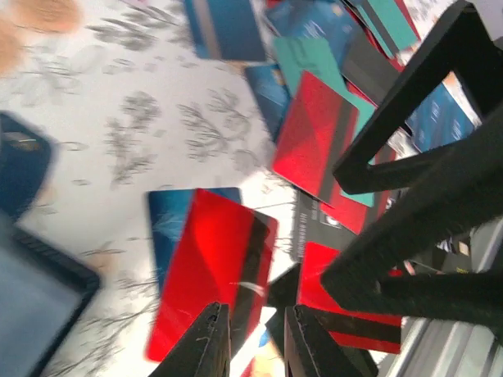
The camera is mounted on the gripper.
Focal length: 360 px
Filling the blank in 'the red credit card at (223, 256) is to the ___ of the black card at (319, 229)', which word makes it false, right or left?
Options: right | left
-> right
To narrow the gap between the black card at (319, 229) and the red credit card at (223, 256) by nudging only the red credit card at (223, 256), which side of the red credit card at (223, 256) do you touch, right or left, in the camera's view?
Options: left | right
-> left
